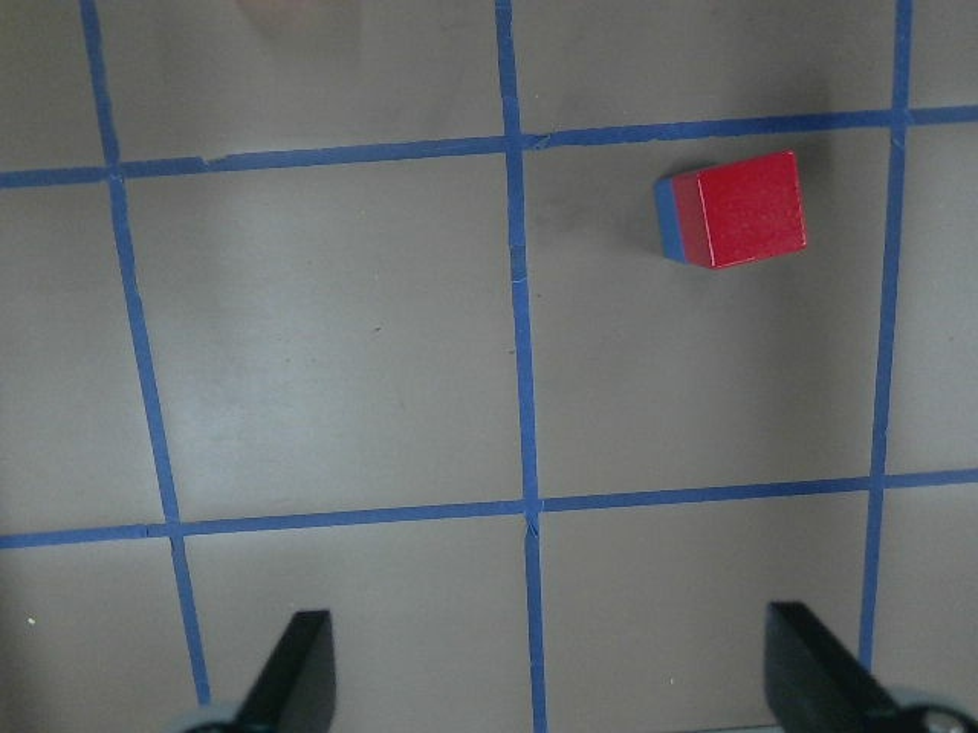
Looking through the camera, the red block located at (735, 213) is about 35.5 cm away.
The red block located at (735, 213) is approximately 5.1 cm in width.
